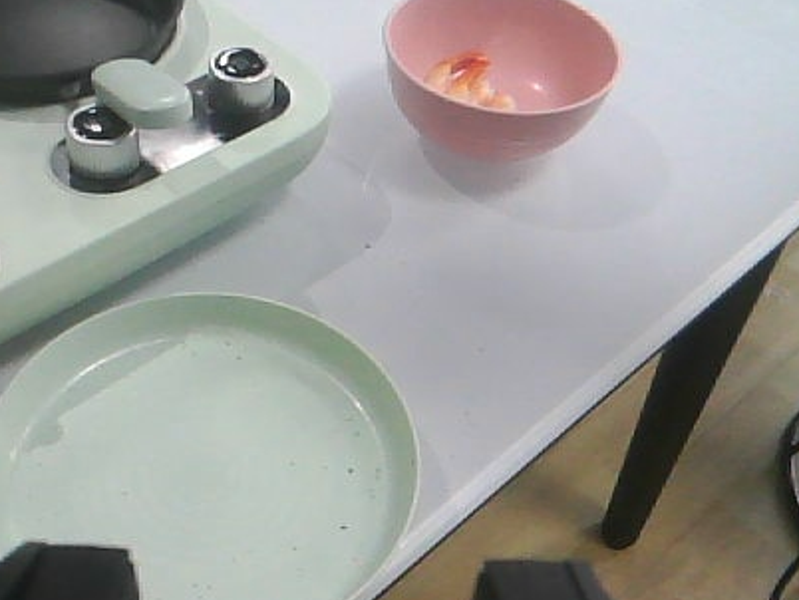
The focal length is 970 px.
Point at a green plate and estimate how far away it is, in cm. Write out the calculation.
Location: (213, 434)
Edges: (36, 355), (370, 576)
Size in pixels = sqrt((370 - 36)^2 + (576 - 355)^2) = 400 px
Real size: about 18.1 cm
Distance from the camera = focal length * real size / size in pixels = 970 * 18.1 / 400 = 43.9 cm
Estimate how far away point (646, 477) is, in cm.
119.7
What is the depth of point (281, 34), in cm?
65.4
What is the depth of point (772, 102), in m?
0.635
